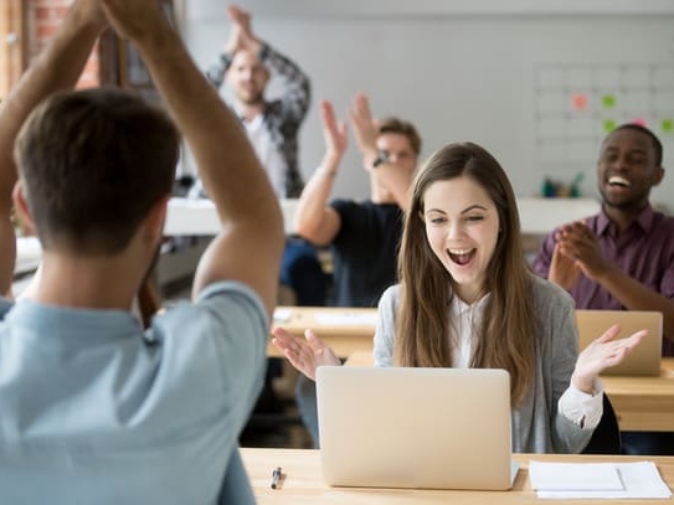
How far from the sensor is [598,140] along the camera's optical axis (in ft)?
23.0

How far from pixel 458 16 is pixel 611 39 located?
0.97 meters

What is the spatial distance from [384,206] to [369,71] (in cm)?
277

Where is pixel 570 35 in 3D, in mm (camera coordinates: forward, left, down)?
(6970, -1460, -1359)

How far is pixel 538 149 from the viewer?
706cm

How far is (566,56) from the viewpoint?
22.9 ft

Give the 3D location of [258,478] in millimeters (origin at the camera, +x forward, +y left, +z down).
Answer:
(2053, 144, 416)

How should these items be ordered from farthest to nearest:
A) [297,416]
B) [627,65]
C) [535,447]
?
[627,65] → [297,416] → [535,447]

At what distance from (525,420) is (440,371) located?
0.62 meters

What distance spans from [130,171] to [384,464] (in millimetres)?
1071

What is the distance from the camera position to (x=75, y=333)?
3.27ft

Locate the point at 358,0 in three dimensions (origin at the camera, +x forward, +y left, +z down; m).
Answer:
(7.02, -0.13, -1.59)

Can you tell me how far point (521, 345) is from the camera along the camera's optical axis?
7.74 ft

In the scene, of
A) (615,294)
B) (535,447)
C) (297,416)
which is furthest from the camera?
(297,416)

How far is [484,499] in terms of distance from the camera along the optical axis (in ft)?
6.24

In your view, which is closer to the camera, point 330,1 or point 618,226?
point 618,226

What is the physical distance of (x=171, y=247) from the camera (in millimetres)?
6425

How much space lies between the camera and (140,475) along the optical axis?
99 centimetres

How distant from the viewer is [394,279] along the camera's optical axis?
4.48 metres

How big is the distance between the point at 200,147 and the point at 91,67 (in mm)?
5149

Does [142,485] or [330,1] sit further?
[330,1]

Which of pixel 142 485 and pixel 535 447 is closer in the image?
pixel 142 485

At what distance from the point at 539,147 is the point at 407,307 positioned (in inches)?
188
